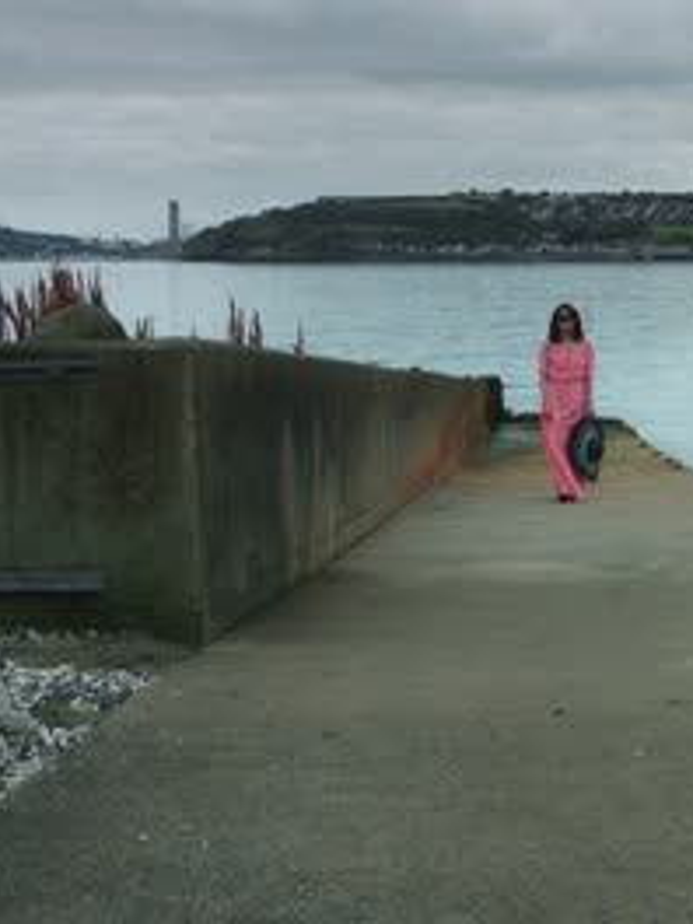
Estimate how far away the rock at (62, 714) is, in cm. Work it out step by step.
Endpoints: (32, 710), (101, 715)
Physical span ≈ 22.3 cm
Apparent span = sqrt((101 - 32)^2 + (715 - 710)^2) = 69 px
Focal length ≈ 1990 px
Distance from the camera = focal length * physical span / apparent span = 1990 * 22.3 / 69 = 643.1 cm
